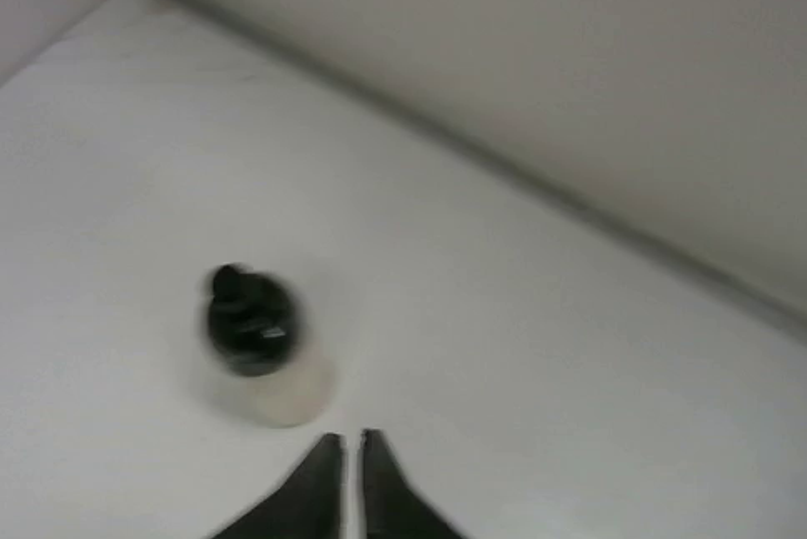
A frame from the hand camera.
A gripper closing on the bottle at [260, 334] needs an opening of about 2.1 in.
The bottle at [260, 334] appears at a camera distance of 13.7 in.
